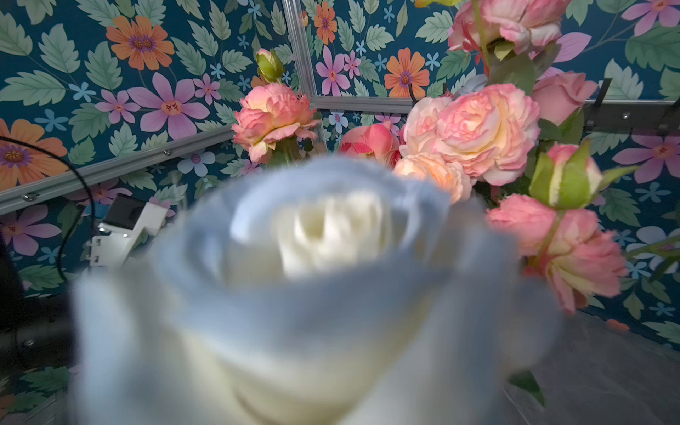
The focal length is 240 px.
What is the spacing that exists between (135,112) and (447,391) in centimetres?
69.1

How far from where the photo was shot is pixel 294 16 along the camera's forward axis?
2.214 ft

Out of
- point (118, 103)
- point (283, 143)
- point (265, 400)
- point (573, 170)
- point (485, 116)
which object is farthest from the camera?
point (118, 103)

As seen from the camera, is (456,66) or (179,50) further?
(179,50)

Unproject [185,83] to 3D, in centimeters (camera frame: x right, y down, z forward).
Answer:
(-38.5, -26.7, 55.0)

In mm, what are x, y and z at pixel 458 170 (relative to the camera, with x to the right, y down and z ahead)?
(84, -27, 186)

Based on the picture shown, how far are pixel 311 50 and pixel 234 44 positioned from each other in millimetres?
215

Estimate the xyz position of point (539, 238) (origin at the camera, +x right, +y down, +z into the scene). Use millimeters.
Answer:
(104, 16, 131)

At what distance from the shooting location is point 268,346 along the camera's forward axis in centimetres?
6.7

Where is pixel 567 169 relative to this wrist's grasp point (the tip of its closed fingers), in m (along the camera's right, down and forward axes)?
(0.108, -0.069, 0.025)

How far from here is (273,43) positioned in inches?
26.66

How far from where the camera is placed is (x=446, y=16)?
17.52 inches

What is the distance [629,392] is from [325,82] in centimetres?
91.3

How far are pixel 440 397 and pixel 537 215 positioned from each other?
11.5cm

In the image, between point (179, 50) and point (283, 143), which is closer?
point (283, 143)

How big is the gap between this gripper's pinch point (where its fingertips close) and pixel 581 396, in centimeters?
55.9

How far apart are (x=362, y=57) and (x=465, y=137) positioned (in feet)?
1.745

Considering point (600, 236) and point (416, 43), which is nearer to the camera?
point (600, 236)

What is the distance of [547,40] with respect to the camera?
15.6 centimetres

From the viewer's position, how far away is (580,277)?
12.9 cm

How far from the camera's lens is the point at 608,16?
32.2 cm

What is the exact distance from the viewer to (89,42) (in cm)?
43.3

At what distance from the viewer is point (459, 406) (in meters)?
0.059

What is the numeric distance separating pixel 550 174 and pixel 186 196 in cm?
72.5

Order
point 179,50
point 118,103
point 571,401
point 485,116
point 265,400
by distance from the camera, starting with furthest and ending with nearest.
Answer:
point 179,50
point 118,103
point 571,401
point 485,116
point 265,400

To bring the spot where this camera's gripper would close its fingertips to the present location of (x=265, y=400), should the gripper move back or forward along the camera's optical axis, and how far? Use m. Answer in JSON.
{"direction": "back", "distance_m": 0.026}

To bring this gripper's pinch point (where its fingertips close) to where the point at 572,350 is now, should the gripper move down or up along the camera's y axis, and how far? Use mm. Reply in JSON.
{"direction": "down", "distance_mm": 210}
